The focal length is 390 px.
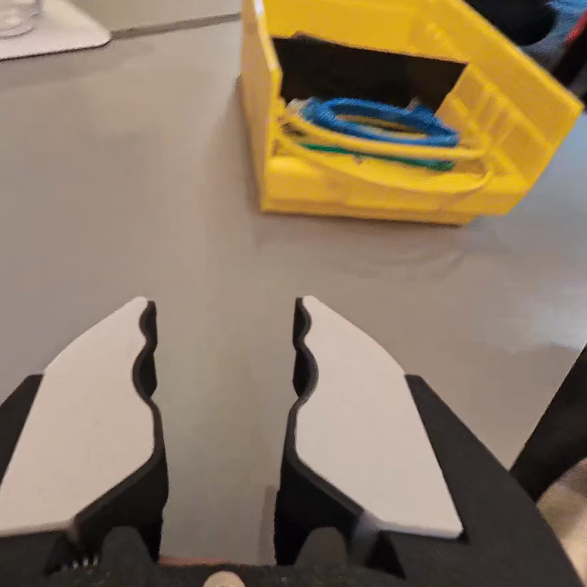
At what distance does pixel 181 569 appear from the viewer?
0.047 metres

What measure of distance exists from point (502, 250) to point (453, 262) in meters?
0.056

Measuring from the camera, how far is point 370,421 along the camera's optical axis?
8.1 centimetres

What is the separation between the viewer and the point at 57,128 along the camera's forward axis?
1.090ft

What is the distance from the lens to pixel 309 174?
286 millimetres

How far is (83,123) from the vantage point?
34.6 cm

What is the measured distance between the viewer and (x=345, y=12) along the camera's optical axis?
474 mm

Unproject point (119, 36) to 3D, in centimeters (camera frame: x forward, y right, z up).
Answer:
(48.9, -22.6, 32.2)

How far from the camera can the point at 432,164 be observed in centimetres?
31.6

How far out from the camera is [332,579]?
0.049 metres

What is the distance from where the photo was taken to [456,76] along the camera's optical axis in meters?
0.409

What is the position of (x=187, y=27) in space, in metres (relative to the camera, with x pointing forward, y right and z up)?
(0.557, -0.157, 0.366)

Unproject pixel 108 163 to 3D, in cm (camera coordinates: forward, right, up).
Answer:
(31.8, -16.1, 10.9)

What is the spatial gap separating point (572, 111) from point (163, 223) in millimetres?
289
